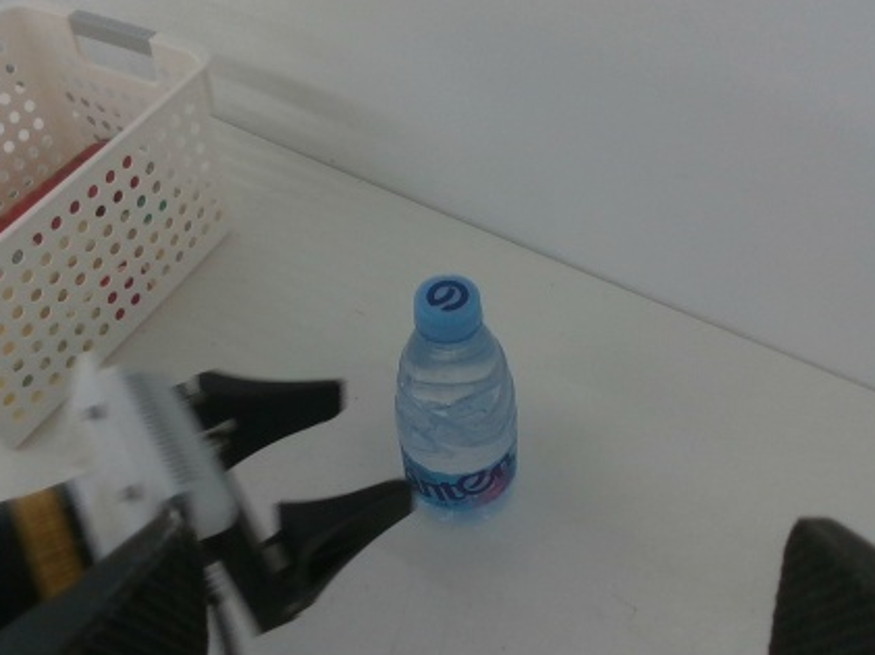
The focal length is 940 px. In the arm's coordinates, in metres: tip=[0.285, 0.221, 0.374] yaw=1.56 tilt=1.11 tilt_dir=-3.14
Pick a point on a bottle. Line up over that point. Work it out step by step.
Bottle: pixel (456, 414)
Spot straight below the gripper: below the image
Error right in the image ≈ -0.009 m
Error up in the image ≈ 0.234 m
Image right, in the arm's axes = (cos(yaw), sin(yaw)) = (cos(1.56), sin(1.56)) = (0.011, 1.000)
Image up, in the arm's axes = (-sin(yaw), cos(yaw)) = (-1.000, 0.011)
Move = error right · image right + error up · image up = -0.009 · (0.011, 1.000) + 0.234 · (-1.000, 0.011) = (-0.234, -0.006) m
Target = tip + move = (0.285, 0.221) + (-0.234, -0.006) = (0.051, 0.215) m
Distance to move = √((-0.234)² + (-0.006)²) = 0.234 m
Lined up already (within 0.02 m)? 0.234 ≥ 0.02, so no
